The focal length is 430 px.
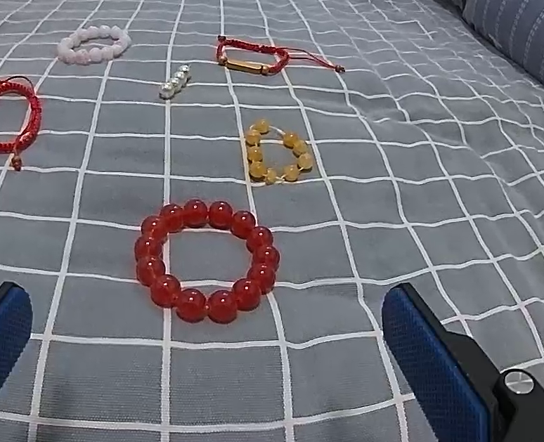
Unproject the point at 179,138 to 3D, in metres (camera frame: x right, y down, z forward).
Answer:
(-0.059, -0.053, 0.271)

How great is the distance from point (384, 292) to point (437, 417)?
5.30 inches

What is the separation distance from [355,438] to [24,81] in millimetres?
325

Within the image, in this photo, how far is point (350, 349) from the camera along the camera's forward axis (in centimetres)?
18.8

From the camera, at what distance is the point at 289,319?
196 millimetres

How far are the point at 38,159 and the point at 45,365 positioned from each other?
0.137 m

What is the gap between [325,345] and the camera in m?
0.188

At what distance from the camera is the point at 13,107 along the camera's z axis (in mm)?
259

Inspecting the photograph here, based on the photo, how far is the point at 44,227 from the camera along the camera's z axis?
0.201 metres

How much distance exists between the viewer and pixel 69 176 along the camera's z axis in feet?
0.750

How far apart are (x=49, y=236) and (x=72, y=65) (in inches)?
7.39

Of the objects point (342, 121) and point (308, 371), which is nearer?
point (308, 371)

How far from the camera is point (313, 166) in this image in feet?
0.908

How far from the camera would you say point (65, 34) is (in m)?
0.364

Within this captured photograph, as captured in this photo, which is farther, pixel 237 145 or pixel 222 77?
pixel 222 77

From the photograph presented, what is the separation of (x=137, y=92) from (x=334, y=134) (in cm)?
14.9

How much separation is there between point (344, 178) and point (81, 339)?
0.603 feet

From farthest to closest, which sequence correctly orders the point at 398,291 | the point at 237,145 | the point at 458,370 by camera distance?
the point at 237,145
the point at 398,291
the point at 458,370

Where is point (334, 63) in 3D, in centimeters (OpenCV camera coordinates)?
(6.2, -14.8, 39.1)

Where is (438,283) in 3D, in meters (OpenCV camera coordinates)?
(0.094, 0.036, 0.229)

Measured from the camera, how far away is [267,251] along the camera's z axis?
0.217 metres

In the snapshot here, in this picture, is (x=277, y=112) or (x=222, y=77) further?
(x=222, y=77)

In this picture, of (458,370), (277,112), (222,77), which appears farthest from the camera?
(222,77)
